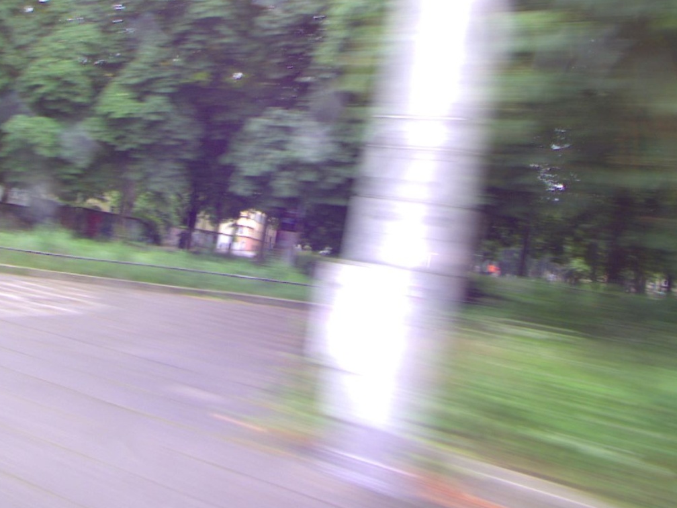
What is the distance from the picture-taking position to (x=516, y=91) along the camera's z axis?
214 inches

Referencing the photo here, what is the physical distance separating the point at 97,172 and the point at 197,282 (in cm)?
1109

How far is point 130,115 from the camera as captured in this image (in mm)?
21027

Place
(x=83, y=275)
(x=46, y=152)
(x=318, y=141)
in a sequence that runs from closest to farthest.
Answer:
(x=83, y=275) < (x=318, y=141) < (x=46, y=152)

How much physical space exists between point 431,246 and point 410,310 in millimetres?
387

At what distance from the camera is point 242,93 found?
24199 millimetres

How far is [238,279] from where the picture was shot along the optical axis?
1425cm

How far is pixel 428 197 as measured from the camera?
3.98 metres

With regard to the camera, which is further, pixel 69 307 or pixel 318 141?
pixel 318 141

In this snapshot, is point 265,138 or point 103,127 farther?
point 103,127

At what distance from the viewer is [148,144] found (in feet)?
69.9

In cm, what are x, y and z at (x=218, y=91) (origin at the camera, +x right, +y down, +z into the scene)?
(-434, -563, 2340)

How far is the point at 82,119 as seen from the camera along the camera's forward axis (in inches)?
889

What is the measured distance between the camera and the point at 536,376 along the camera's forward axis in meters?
4.64

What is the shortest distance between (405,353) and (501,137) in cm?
210

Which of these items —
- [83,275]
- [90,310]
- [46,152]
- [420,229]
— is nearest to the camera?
[420,229]

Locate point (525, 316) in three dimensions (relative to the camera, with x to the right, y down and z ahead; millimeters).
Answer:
(2472, 805, 9269)

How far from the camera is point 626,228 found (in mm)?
29108

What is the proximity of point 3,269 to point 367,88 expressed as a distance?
8774mm

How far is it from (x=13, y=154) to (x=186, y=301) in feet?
42.6

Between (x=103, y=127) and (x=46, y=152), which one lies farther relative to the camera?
(x=103, y=127)

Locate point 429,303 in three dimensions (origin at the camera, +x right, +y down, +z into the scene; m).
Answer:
(0.54, 0.29, 4.12)

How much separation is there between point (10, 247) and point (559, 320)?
34.5 feet
